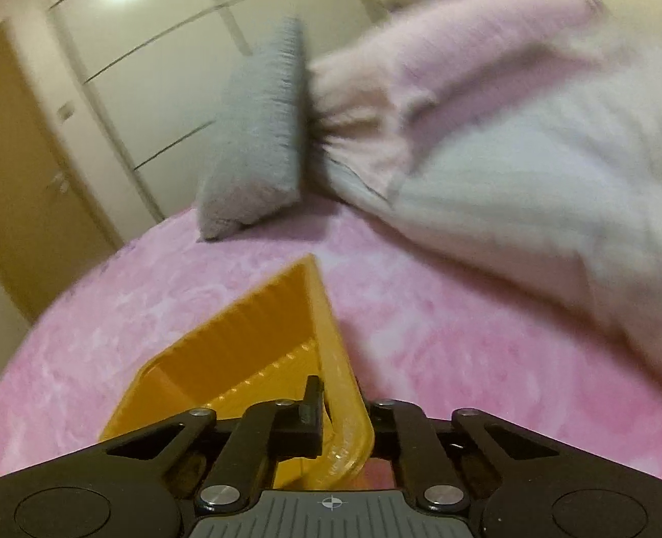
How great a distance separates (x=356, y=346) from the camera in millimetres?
311

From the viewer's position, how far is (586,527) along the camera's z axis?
3.8cm

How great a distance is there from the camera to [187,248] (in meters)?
0.820

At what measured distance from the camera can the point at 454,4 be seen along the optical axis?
37.8 centimetres

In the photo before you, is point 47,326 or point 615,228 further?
point 47,326

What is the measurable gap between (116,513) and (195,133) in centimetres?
220.4

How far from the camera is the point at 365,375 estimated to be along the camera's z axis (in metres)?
0.279

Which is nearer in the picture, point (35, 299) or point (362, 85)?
point (362, 85)

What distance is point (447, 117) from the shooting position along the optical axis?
37.4 cm

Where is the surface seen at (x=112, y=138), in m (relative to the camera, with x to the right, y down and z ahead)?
(-1.219, -0.753, 1.798)

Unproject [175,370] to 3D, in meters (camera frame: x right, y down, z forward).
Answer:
(-0.137, 0.088, 0.306)

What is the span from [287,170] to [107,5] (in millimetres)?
2084

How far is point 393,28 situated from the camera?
387 millimetres

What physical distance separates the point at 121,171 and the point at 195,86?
0.628 meters

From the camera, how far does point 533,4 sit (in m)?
0.368

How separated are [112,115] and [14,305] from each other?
134.7cm

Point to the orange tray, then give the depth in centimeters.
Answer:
(280, 343), 31.0 centimeters
